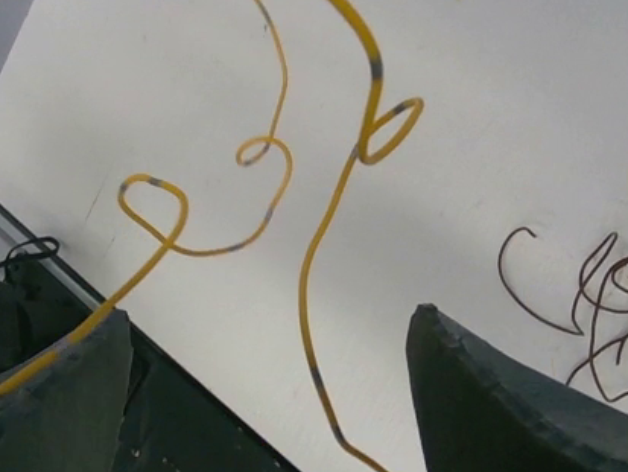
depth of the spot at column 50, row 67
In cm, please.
65.1 cm.
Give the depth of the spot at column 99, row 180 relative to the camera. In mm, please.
603 mm.
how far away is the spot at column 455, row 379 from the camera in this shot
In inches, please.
4.4 in.
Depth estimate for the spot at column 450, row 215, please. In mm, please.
449 mm.
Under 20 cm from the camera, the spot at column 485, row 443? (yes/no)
Yes.
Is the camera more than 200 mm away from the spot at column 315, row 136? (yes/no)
Yes.
